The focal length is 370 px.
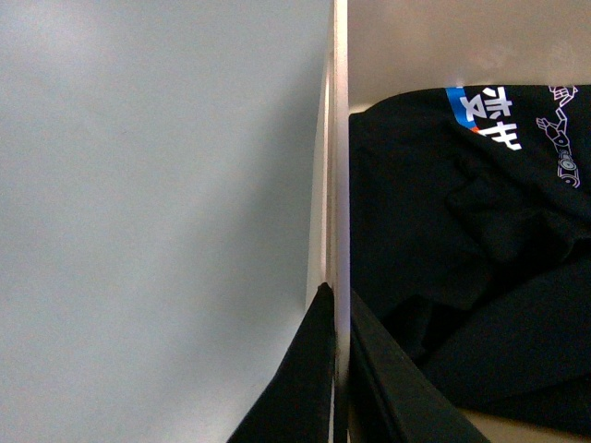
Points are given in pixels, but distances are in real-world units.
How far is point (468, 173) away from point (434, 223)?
50mm

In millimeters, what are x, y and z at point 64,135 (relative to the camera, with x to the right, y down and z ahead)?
(-271, -108, 429)

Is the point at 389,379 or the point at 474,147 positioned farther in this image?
the point at 474,147

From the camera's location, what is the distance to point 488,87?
28.6cm

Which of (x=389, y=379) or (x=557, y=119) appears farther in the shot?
(x=557, y=119)

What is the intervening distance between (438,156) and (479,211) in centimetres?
5.2

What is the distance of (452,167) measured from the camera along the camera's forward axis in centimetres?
27.9

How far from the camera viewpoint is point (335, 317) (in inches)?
3.17

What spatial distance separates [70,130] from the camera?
43.1 cm

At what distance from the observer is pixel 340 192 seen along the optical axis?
0.278ft

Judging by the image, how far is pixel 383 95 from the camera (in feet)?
0.953

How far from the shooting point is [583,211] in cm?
25.5

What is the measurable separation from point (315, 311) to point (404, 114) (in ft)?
0.799

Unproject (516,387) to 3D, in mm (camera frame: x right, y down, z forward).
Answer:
(141, 102, 232)

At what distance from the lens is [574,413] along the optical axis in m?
0.234

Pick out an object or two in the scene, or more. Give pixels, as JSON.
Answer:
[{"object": "hamper", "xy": [341, 149]}]
